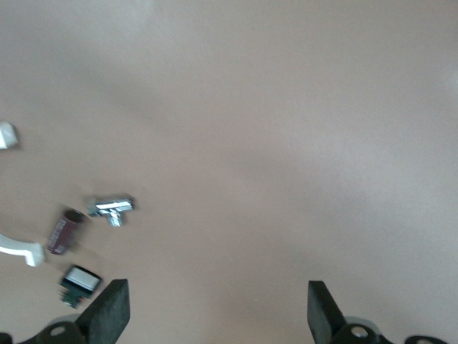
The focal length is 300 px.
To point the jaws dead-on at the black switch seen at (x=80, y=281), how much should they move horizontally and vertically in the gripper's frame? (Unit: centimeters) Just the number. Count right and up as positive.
-22.0, -10.6

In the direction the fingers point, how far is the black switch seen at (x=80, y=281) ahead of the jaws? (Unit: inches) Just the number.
10.5

